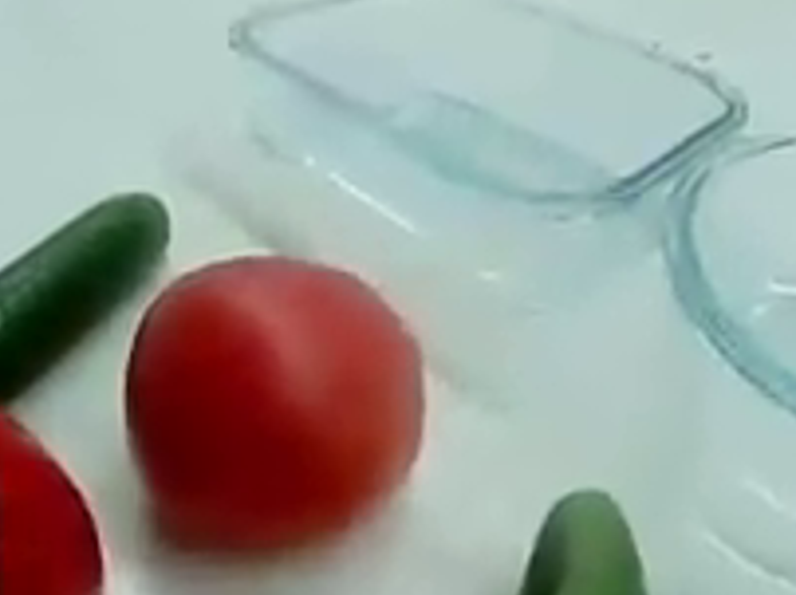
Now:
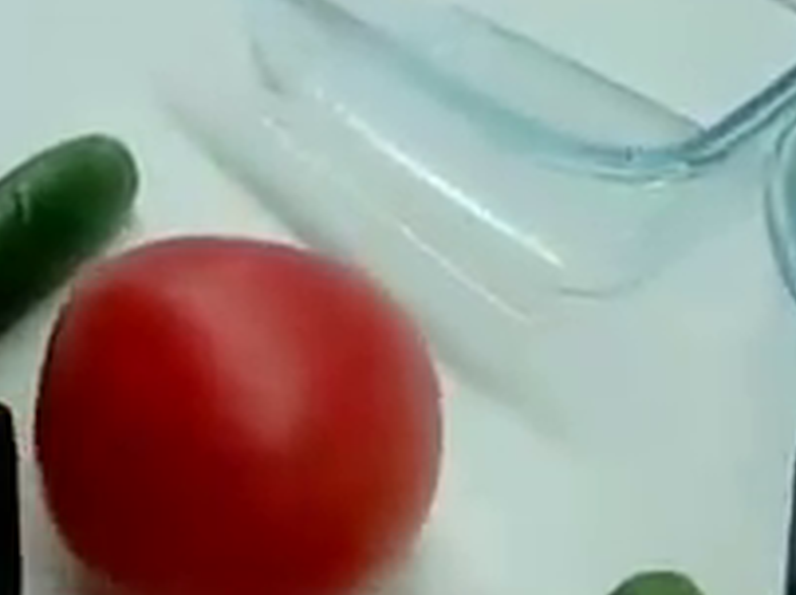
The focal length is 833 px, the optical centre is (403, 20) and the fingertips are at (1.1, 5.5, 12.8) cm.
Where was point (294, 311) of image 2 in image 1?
[320, 308]
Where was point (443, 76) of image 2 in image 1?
[408, 141]
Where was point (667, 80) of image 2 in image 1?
[592, 141]
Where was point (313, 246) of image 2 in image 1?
[322, 265]
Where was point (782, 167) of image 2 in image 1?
[676, 211]
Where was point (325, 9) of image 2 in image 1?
[311, 87]
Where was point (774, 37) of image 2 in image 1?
[684, 105]
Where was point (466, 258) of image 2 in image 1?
[427, 282]
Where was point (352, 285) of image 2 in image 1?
[359, 292]
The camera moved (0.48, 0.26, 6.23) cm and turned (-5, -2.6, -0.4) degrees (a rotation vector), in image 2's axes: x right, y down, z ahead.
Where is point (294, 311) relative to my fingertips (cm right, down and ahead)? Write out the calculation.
Same point in image 1: (320, 308)
Lens distortion: small
With the camera's turn undone = (320, 308) rotated by (5, 2.6, 0.4) degrees = (358, 228)
Shift in y = 228 - 311 = -83 px
Pixels from centre = 228 - 20 = 208 px
Depth = (focal length * move down - pixels from centre * move ahead) / shift = (833 * 0.26 - 208 * 6.23) / (-83) = (216.58 - 1295.84) / (-83) = -1079.26 / (-83) = 13.0 cm
Right of the camera ~ -1.8 cm
Down from the camera ~ 4.8 cm
Offset = (right, down, depth) - fingertips = (-1.8, 4.8, 13.0) - (1.1, 5.5, 12.8) = (-2.9, -0.7, 0.2) cm
Between the fingers? maybe
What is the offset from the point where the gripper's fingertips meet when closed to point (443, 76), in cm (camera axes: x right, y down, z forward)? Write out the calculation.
Same point in image 1: (408, 141)
Lens distortion: small
With the camera's turn undone = (408, 141) rotated by (5, 2.6, 0.4) degrees = (445, 68)
Shift in y = 68 - 76 = -8 px, too small to triangulate
Depth by eye ~ 19.8 cm
Right of the camera = (x - centre x) * depth / focal length = (443 - 403) * 19.8 / 833 = 1.0 cm
Down from the camera = (y - centre y) * depth / focal length = (76 - 20) * 19.8 / 833 = 1.3 cm
Offset = (right, down, depth) - fingertips = (1.0, 1.3, 19.8) - (1.1, 5.5, 12.8) = (-0.1, -4.2, 7.0) cm
Between the fingers? no
